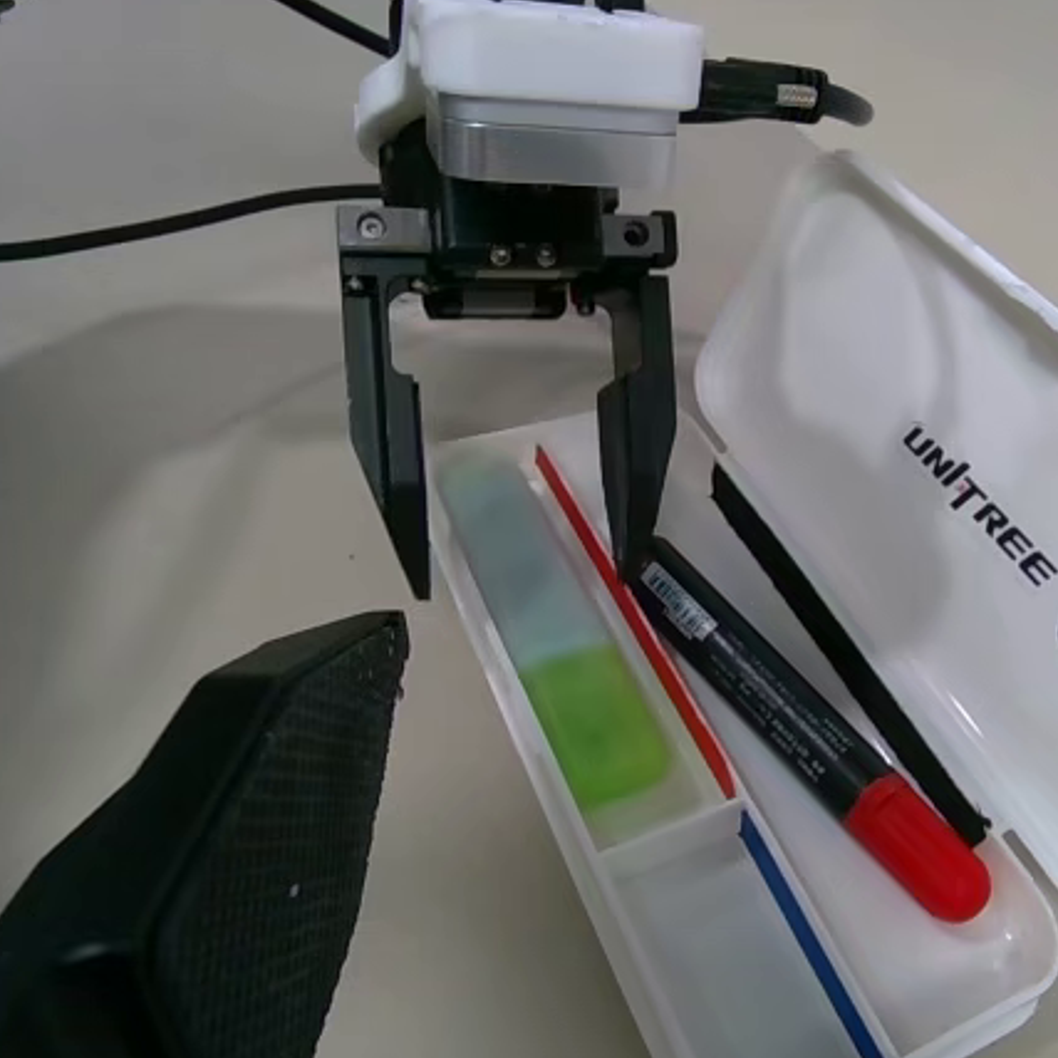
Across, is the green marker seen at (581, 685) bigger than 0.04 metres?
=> nope
